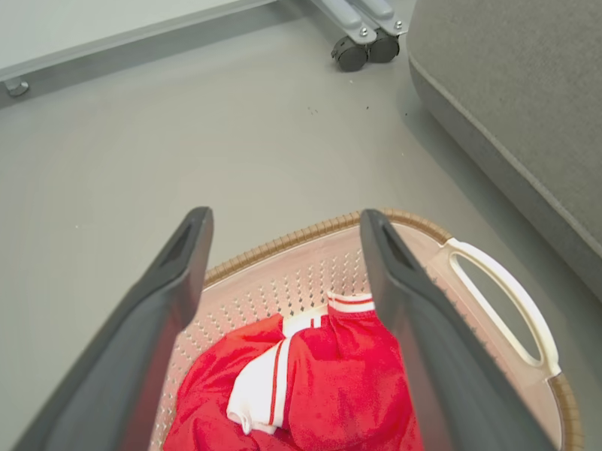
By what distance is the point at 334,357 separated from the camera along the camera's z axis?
0.359 m

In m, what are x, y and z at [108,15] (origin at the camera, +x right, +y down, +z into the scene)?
(-0.317, -0.348, 0.556)

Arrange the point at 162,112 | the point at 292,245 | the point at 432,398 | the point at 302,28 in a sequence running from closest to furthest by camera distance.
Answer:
the point at 432,398 < the point at 292,245 < the point at 162,112 < the point at 302,28

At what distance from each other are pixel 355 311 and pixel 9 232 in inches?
19.00

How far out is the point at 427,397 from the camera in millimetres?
69

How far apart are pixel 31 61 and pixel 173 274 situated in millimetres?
694

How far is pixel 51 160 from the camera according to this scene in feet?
1.794

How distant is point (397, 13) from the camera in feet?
2.338

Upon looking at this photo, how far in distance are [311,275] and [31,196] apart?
1.466ft

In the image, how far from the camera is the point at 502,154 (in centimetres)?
41.4

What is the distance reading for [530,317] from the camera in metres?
0.262

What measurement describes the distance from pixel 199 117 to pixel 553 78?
48.2cm

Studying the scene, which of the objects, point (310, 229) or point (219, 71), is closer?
point (310, 229)

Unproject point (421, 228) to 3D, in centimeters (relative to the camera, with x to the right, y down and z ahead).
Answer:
(10.2, 0.2, 31.9)

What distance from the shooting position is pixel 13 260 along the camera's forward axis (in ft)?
1.520

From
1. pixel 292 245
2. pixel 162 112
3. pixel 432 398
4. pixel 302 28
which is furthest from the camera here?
pixel 302 28

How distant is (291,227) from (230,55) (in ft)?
1.319

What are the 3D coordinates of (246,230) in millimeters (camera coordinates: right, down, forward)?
(-72, 6, 491)

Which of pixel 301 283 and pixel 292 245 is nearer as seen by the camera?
pixel 292 245

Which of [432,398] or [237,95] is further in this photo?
[237,95]

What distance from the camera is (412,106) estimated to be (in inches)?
23.96

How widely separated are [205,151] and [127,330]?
1.707 ft

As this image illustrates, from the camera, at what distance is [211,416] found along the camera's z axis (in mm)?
295
